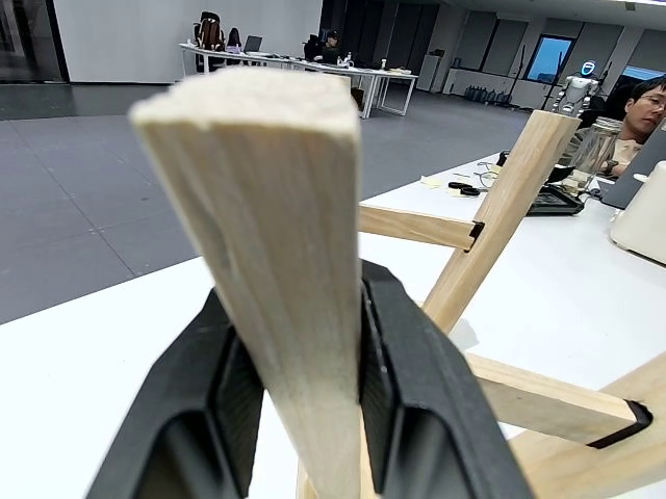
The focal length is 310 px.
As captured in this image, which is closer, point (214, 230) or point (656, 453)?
point (214, 230)

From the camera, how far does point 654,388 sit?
0.430 ft

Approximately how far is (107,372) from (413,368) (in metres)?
0.296

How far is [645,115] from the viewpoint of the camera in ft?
3.332

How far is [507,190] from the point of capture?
0.599 feet

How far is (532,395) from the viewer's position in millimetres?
129

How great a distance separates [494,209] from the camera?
0.628 ft

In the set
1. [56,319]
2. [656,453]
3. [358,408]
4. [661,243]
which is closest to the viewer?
[358,408]

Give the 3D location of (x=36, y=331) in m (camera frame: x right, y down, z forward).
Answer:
(-0.264, 0.066, 0.285)

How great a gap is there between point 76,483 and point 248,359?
228 mm

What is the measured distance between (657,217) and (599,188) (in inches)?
14.93

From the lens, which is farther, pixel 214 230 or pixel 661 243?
pixel 661 243

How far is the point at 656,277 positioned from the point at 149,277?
0.788 m

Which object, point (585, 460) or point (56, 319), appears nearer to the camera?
point (585, 460)

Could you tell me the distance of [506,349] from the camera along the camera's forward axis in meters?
0.349

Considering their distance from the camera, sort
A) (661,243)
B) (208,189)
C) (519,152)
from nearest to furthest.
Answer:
(208,189) < (519,152) < (661,243)

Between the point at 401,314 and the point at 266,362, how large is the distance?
3.0 centimetres

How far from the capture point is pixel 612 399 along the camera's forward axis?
13.3cm

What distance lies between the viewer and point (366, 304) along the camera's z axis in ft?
0.227

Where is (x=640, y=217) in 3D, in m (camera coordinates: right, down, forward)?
(0.577, -0.077, 0.577)

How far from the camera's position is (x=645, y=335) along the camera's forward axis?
400 mm

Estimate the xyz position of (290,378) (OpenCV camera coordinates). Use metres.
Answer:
(-0.008, 0.026, 0.069)

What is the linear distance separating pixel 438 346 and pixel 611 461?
141 mm
